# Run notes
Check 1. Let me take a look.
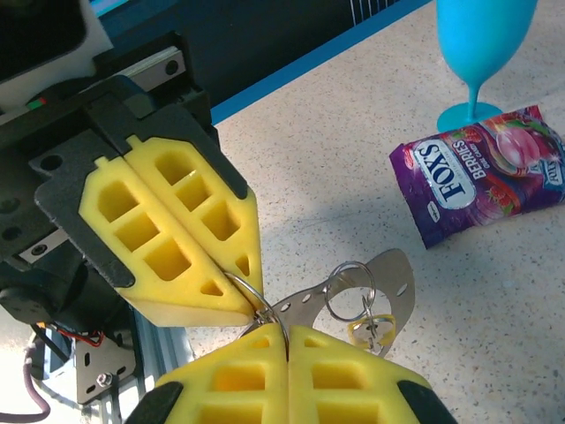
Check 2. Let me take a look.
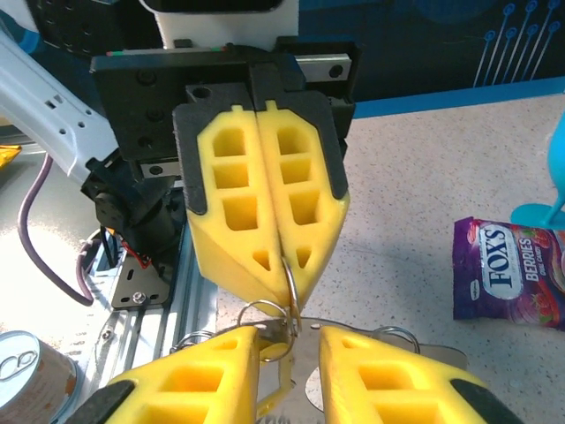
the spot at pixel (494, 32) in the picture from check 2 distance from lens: 0.599 m.
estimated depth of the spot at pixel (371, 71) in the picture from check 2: 0.637 m.
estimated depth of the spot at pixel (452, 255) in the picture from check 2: 0.407 m.
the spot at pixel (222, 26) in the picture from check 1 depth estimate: 0.563 m.
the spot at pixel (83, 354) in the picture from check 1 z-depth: 0.374 m.
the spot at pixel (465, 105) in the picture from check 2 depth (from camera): 0.629 m.
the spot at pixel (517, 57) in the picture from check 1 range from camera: 0.458 m.
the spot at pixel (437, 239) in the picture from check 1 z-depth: 0.330 m.
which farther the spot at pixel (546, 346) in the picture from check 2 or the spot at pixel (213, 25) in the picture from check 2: The spot at pixel (546, 346) in the picture from check 2.
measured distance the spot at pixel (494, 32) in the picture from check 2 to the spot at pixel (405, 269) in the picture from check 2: 0.487 m.
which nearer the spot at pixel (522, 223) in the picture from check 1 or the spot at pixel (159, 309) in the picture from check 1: The spot at pixel (159, 309) in the picture from check 1.
